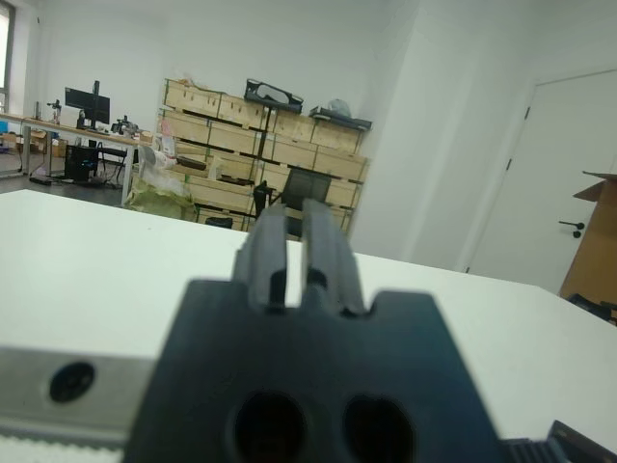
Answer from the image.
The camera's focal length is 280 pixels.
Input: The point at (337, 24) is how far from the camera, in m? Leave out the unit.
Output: 3.14
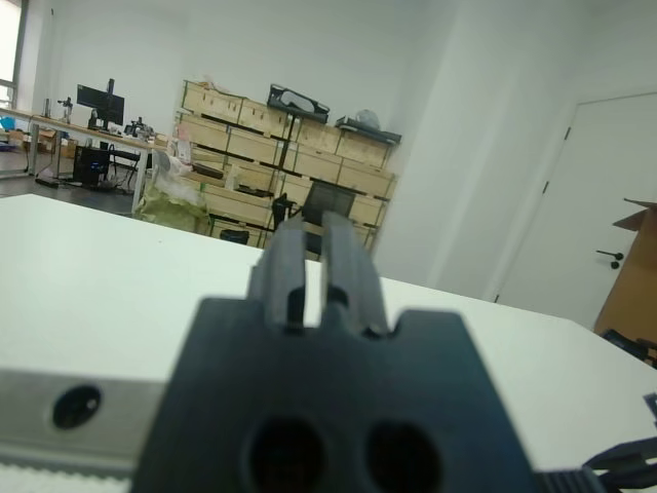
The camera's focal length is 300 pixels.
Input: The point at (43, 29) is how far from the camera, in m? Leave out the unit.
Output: 3.26
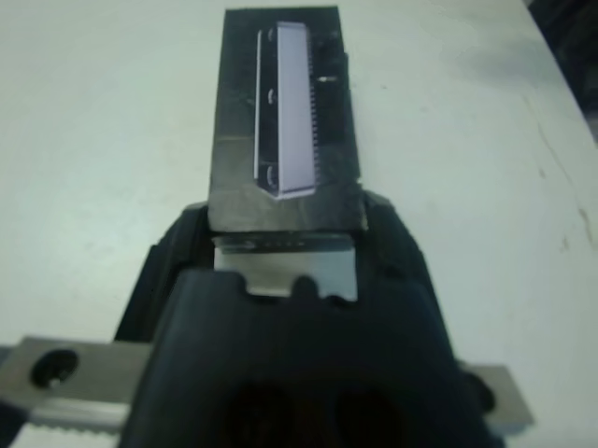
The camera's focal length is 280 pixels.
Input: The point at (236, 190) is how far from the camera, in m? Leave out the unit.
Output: 0.10
